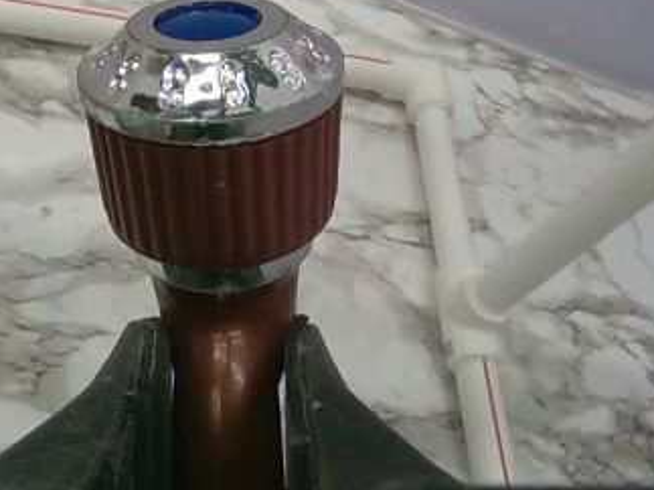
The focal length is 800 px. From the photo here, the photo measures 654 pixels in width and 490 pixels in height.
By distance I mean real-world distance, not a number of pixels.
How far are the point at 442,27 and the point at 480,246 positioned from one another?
8.19 inches

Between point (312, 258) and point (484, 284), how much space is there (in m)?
0.109

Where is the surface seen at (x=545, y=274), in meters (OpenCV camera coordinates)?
(0.116, 0.016, 0.436)

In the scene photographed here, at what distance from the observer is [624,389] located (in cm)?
54.7

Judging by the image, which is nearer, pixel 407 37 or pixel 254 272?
pixel 254 272

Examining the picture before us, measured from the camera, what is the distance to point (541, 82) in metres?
0.674

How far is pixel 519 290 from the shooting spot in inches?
17.79

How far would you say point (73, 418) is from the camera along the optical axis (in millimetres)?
96

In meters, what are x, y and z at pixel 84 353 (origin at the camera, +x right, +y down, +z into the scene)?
(-0.133, 0.059, 0.425)

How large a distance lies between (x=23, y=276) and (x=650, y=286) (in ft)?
1.449

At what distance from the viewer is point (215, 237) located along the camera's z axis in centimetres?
11.0

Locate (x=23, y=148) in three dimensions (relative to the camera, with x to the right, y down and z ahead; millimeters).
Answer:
(-186, -59, 471)

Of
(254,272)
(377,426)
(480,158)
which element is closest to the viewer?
(377,426)

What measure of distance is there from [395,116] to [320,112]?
0.495 m

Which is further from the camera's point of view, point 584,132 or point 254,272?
point 584,132

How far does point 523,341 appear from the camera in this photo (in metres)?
0.536

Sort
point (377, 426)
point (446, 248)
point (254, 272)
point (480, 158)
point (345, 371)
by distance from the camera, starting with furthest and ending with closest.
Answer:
point (480, 158), point (446, 248), point (345, 371), point (254, 272), point (377, 426)

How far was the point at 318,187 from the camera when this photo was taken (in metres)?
0.115

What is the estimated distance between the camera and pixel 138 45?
0.342ft

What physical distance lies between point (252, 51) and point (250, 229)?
0.079 ft

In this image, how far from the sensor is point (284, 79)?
103mm

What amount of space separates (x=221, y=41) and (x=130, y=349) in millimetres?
52
